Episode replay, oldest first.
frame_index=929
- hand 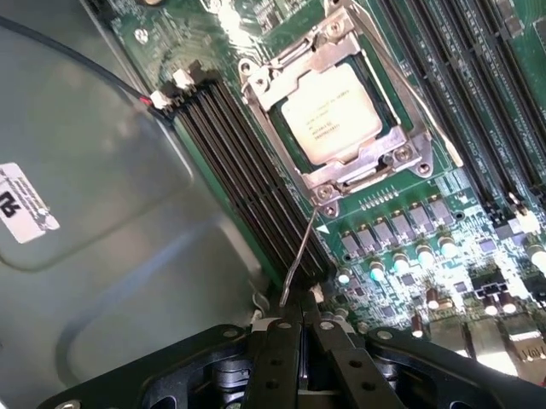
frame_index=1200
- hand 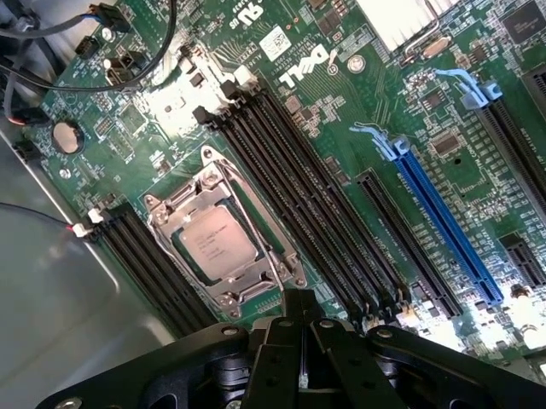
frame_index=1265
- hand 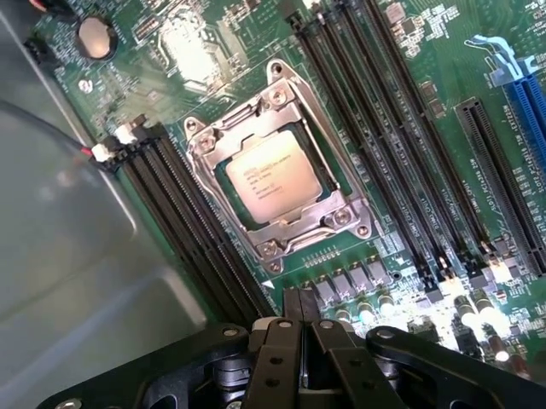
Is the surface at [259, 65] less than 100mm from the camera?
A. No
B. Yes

A. No

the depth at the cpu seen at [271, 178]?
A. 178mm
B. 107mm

A. 178mm

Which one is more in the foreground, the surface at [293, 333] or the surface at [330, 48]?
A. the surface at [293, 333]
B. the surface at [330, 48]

A. the surface at [293, 333]

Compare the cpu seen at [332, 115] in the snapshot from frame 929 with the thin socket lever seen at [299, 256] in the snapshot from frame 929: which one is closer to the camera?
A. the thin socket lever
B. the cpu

B. the cpu

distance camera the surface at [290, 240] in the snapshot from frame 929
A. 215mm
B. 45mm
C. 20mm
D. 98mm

A. 215mm

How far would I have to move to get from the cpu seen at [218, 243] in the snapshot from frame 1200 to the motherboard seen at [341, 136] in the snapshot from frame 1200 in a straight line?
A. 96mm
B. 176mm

A. 96mm

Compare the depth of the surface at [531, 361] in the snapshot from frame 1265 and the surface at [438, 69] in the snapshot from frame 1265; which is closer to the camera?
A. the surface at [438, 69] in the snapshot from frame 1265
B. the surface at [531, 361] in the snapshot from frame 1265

A. the surface at [438, 69] in the snapshot from frame 1265

